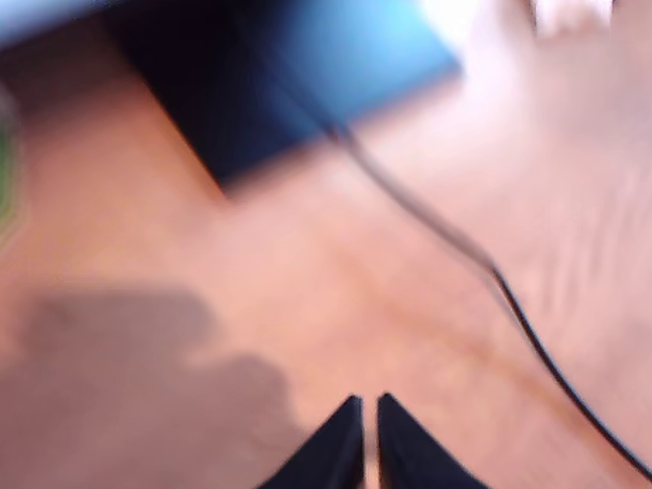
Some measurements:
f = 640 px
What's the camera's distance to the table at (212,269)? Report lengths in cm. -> I'd estimate 36.3 cm.
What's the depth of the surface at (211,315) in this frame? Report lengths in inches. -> Roughly 13.8 in from the viewpoint.
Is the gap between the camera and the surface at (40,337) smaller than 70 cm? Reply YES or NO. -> YES
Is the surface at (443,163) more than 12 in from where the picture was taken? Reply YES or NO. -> YES
